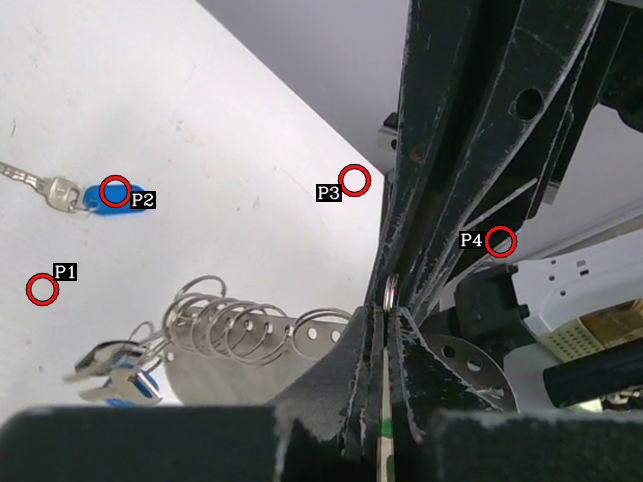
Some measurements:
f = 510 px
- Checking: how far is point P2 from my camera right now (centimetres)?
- It's 38.9 centimetres away.
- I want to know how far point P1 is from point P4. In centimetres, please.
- 27.4 centimetres
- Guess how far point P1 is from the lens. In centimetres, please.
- That's 32.9 centimetres.
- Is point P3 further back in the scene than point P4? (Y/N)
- Y
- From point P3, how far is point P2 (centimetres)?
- That's roughly 32.5 centimetres.
